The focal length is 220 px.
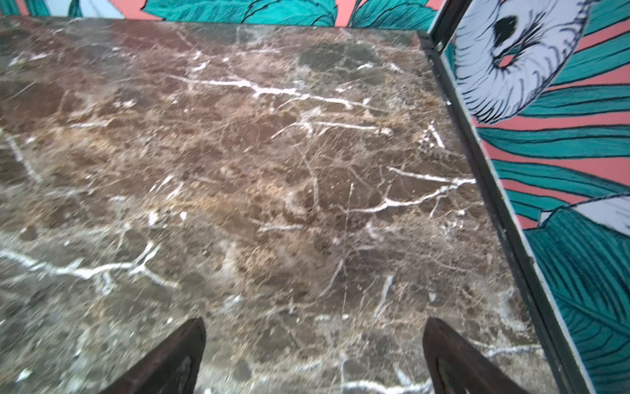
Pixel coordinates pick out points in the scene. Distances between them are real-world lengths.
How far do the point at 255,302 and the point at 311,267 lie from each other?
63 millimetres

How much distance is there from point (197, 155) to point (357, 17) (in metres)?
0.383

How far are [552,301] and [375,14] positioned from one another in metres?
0.501

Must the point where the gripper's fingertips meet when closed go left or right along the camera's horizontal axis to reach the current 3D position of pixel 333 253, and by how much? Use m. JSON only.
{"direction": "right", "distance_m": 0.024}

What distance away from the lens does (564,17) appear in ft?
0.851

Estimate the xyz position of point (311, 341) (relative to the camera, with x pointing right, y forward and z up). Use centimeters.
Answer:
(-0.1, 20.6, -11.9)

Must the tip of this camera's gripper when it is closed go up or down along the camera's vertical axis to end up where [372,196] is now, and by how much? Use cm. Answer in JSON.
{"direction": "up", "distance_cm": 6.0}

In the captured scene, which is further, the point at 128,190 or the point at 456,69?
the point at 456,69

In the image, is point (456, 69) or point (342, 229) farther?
point (456, 69)

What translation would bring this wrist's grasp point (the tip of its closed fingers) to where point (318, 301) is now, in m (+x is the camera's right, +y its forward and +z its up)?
(0.007, 0.125, -0.040)

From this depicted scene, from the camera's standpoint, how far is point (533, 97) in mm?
295

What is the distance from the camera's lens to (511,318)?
22.6 centimetres

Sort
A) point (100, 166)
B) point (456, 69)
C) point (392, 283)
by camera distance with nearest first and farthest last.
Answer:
point (392, 283) < point (100, 166) < point (456, 69)

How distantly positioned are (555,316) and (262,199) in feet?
1.191

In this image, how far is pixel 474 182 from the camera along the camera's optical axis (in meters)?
0.287

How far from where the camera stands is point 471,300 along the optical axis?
0.755ft

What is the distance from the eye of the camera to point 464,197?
0.277 m

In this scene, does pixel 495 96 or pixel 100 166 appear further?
pixel 495 96

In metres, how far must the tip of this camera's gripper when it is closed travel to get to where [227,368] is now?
0.148

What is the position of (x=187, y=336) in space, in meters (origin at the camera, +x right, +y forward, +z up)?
(-0.046, 0.081, -0.045)

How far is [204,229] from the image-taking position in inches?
9.33

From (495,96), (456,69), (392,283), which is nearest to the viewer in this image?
(392,283)

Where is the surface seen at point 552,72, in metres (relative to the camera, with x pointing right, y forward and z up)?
(0.297, 0.273, 0.153)

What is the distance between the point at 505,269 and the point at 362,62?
33.6 centimetres

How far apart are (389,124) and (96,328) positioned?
386 mm

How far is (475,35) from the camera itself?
0.381 m

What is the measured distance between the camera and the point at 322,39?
375 millimetres
